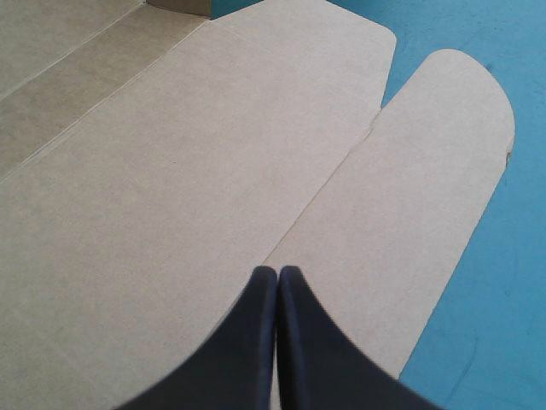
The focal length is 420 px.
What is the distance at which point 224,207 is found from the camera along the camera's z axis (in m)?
0.29

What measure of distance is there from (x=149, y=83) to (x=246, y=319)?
0.31 meters

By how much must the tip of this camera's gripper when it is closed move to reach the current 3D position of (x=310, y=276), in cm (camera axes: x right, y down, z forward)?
(2.2, 2.5, 14.0)

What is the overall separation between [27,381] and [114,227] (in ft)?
0.32

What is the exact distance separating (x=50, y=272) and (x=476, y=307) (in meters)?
0.26

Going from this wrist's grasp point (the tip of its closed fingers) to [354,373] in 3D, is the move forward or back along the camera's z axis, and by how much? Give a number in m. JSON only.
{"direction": "back", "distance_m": 0.053}

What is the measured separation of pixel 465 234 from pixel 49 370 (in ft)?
0.86

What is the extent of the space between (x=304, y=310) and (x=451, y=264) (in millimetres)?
205

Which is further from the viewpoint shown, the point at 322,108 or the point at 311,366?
the point at 322,108

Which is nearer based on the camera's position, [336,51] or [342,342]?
[342,342]

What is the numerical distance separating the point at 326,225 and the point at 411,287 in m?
0.07

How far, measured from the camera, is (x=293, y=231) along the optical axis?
280 millimetres

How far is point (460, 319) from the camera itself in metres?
0.25

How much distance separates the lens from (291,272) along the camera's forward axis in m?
0.11

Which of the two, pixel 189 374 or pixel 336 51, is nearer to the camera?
pixel 189 374

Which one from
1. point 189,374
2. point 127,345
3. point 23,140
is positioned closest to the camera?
point 189,374

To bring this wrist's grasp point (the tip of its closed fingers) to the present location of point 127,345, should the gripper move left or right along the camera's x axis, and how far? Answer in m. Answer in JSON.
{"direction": "left", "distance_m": 0.083}

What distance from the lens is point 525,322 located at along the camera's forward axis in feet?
0.80

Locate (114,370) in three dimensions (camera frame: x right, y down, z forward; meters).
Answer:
(-0.086, 0.101, 0.233)

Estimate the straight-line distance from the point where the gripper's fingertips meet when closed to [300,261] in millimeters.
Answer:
147

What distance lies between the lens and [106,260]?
269 millimetres

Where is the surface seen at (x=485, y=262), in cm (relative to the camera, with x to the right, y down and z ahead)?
(13.4, 4.9, 26.7)

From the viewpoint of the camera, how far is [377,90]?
355 mm

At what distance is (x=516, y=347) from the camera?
23.8 centimetres

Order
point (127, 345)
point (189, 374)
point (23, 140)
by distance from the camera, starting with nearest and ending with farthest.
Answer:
point (189, 374) → point (127, 345) → point (23, 140)

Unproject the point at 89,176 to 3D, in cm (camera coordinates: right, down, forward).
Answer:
(-13.2, -0.6, 30.7)

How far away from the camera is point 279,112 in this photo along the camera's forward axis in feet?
1.11
